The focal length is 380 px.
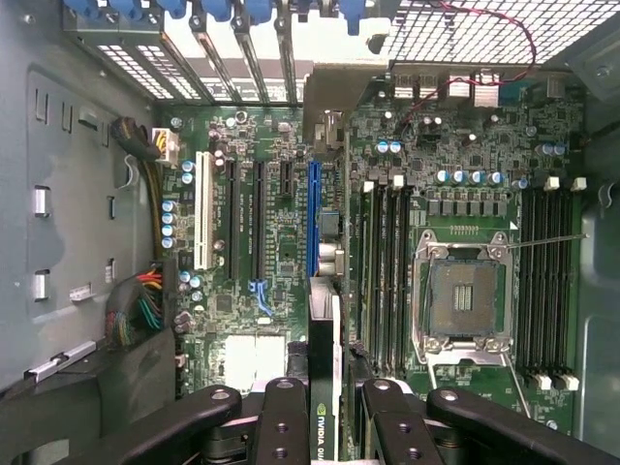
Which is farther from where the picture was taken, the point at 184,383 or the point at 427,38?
the point at 184,383

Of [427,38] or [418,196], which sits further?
[418,196]

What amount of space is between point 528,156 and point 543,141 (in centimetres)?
1.6

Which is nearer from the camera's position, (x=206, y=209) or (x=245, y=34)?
(x=245, y=34)

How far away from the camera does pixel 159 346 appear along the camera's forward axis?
0.24 m

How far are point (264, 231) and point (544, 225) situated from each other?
213 millimetres

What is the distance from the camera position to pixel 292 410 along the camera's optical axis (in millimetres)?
92

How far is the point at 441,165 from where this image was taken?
29.0 centimetres

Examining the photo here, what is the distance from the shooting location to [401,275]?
0.29 m

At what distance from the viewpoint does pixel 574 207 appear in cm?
28.9

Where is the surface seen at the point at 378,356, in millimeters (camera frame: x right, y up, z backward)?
(53, -91, -290)

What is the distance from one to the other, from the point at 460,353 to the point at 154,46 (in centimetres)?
28.2

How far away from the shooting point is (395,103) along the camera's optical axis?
28.5cm

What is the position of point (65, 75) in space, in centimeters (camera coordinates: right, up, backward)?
(-11.9, 7.9, -18.5)

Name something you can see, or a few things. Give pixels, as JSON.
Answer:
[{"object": "gpu", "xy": [325, 421]}]

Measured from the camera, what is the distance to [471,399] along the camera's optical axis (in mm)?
98

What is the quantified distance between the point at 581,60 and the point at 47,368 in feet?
1.11

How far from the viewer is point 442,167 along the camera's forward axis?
0.951ft
